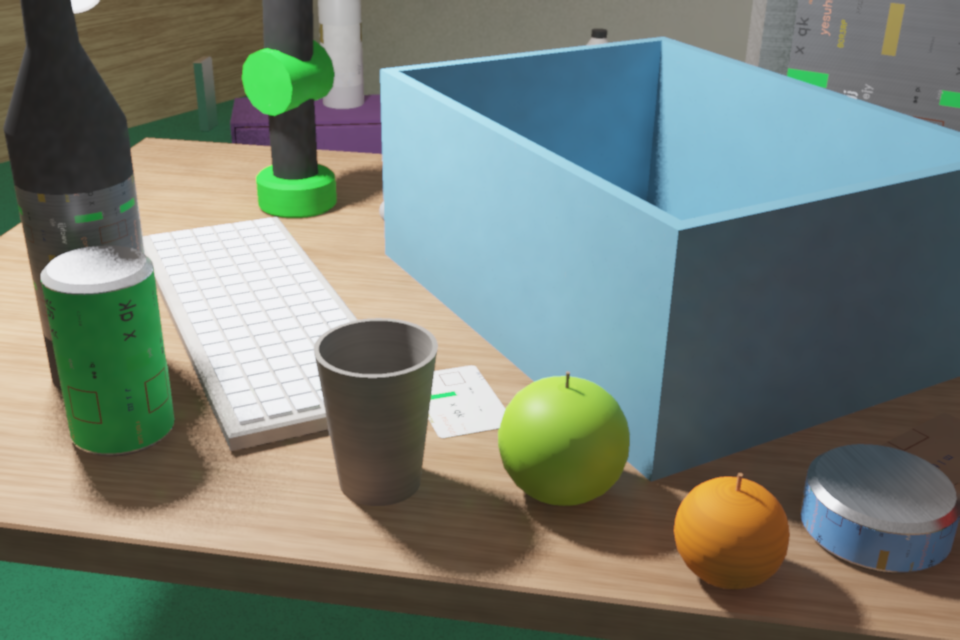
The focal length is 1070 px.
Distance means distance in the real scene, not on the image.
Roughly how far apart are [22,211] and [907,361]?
2.009 ft

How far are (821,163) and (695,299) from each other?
31.9 centimetres

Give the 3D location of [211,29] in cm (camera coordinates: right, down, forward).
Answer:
(-101.2, -109.5, 403.0)

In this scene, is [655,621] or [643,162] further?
[643,162]

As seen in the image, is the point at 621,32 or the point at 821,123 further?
the point at 621,32

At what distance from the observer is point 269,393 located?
2.379ft

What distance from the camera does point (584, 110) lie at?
1011mm

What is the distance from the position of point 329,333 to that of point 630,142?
20.25 inches

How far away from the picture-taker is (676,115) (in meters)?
1.026

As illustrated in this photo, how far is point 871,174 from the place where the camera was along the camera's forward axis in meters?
0.833

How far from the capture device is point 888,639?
1.823ft

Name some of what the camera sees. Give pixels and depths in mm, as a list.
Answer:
- can (109, 349): 647 mm
- keyboard (249, 324): 816 mm

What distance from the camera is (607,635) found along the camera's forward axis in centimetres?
58.5

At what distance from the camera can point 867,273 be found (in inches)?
27.24

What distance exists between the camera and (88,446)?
680mm

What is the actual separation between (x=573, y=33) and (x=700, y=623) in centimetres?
309.4

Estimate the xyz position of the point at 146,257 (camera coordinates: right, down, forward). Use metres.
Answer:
(-0.208, -0.039, 0.667)

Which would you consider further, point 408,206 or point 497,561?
point 408,206
